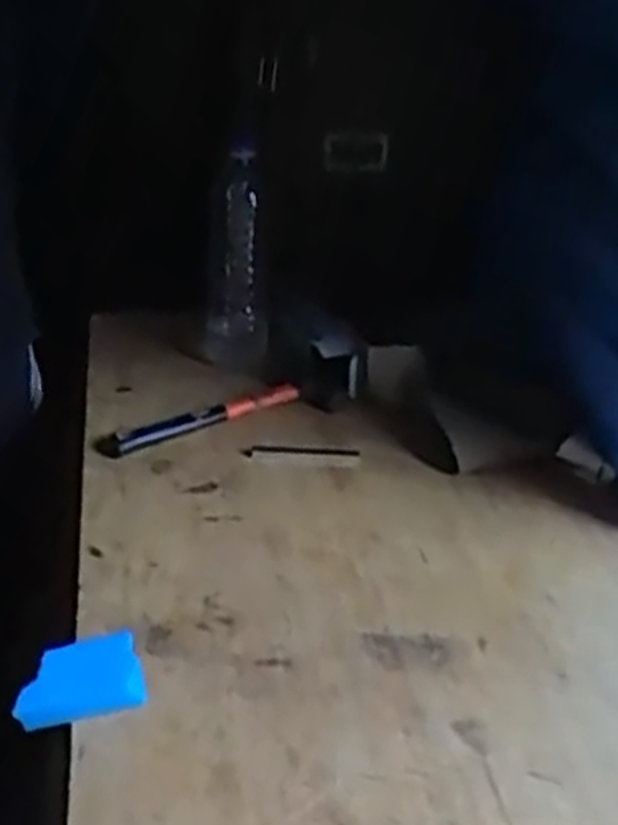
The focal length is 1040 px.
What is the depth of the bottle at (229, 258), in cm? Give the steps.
Opposite edges: (235, 145), (235, 370)
Physical size ≈ 26.9 cm
Size in pixels = 370 − 145 = 225 px
Depth = focal length × physical size ÷ size in pixels = 1040 × 26.9 ÷ 225 = 124.3 cm
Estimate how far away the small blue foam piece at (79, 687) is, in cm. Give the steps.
Opposite edges: (12, 710), (144, 678)
Physical size ≈ 10.3 cm
Size in pixels = √((144 − 12)² + (710 − 678)²) = 136 px
Depth = focal length × physical size ÷ size in pixels = 1040 × 10.3 ÷ 136 = 78.8 cm
